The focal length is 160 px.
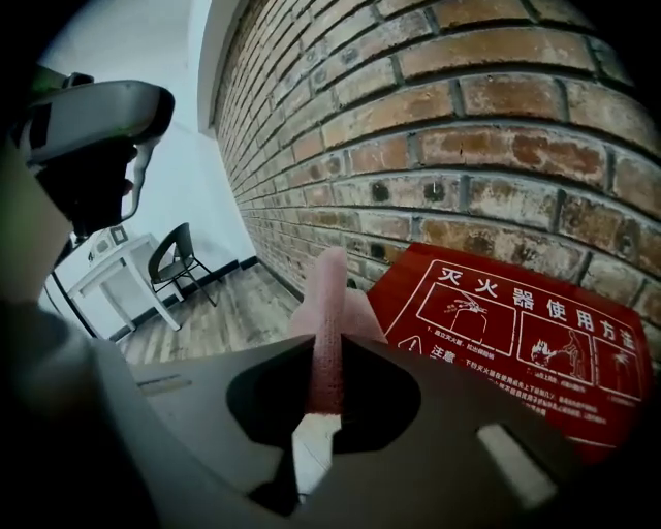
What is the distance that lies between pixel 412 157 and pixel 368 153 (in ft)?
0.25

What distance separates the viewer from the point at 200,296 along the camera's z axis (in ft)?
4.10

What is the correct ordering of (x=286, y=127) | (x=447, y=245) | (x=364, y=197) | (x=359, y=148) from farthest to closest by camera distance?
(x=286, y=127)
(x=364, y=197)
(x=359, y=148)
(x=447, y=245)

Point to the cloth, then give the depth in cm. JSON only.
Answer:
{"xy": [327, 301], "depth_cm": 10.2}

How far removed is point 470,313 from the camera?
10.0cm

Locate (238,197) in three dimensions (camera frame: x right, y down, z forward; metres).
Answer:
(-0.773, -0.512, 1.129)

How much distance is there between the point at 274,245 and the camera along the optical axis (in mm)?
867

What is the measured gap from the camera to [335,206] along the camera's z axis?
13.39 inches

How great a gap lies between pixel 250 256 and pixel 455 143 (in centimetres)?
177.0

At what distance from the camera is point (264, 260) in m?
1.32

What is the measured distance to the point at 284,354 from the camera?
6.5 cm

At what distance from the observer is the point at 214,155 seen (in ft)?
3.52

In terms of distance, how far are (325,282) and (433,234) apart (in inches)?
7.43

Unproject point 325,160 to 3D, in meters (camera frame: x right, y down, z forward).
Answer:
(-0.012, -0.206, 0.293)

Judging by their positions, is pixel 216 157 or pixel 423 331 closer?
pixel 423 331

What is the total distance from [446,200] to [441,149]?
6.6 centimetres

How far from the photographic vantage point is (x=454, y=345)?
0.09 meters

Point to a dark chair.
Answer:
(176,262)

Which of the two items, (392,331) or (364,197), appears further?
(364,197)
